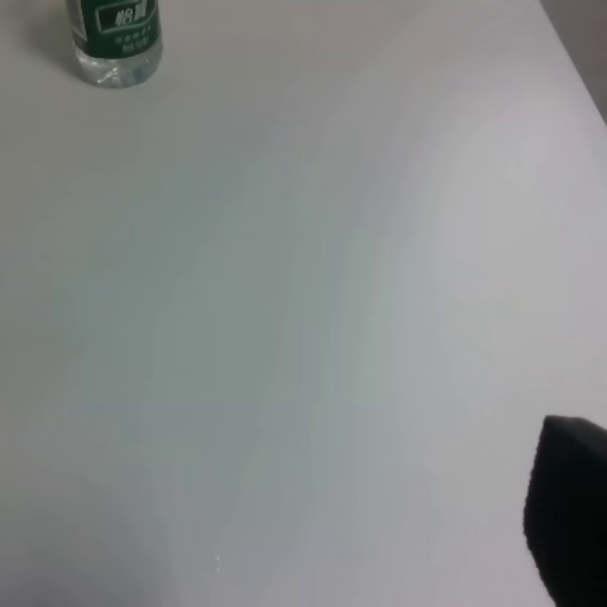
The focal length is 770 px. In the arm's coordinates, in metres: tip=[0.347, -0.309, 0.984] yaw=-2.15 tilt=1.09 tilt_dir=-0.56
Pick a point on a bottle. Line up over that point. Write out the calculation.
Bottle: at (116, 34)
Where the gripper would land: below the picture
Gap right in the picture ≈ -0.048 m
Gap up in the picture ≈ 0.355 m
Picture right, in the arm's axes = (cos(yaw), sin(yaw)) = (cos(-2.15), sin(-2.15)) = (-0.547, -0.837)
Picture up, in the arm's axes = (-sin(yaw), cos(yaw)) = (0.837, -0.547)
Move = gap right × picture right + gap up × picture up = -0.048 × (-0.547, -0.837) + 0.355 × (0.837, -0.547) = (0.323, -0.154) m
Target = tip + move = (0.347, -0.309) + (0.323, -0.154) = (0.670, -0.463) m
Distance to move = √(0.323² + (-0.154)²) = 0.358 m
Lined up already (within 0.02 m)? 0.358 ≥ 0.02, so no
